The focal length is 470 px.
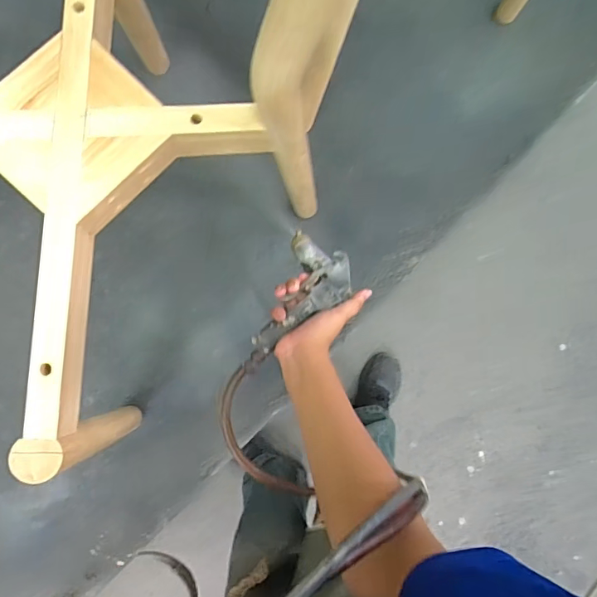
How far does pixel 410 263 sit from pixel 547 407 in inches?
30.54

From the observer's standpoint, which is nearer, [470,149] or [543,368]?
[470,149]

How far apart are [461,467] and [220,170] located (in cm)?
104.3

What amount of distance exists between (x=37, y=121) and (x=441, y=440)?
121.4 centimetres

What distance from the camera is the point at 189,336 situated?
79.9 cm

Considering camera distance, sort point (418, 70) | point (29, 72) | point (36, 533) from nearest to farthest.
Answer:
1. point (29, 72)
2. point (36, 533)
3. point (418, 70)

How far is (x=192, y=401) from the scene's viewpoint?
0.796 m

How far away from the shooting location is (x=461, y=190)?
0.850 metres

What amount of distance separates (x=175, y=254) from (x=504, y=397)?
3.280ft

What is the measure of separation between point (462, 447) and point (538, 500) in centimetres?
28.4

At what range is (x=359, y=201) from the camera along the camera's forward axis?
875mm

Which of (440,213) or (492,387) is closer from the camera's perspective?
(440,213)

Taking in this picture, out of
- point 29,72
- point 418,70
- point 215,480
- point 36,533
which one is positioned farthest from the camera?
point 215,480

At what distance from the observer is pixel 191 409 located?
2.612 feet

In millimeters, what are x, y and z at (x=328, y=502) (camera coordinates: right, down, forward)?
(28, 190, 437)

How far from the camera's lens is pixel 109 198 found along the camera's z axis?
0.417 metres

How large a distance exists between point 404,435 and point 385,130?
0.826m

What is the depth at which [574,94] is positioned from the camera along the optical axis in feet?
2.900

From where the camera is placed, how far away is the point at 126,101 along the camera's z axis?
0.427 meters

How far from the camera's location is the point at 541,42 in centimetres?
91.3

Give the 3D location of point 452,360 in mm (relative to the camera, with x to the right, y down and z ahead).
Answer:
(421, 169, 1278)

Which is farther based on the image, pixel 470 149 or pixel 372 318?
pixel 372 318

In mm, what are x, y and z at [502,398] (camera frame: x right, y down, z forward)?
(567, 278, 1301)
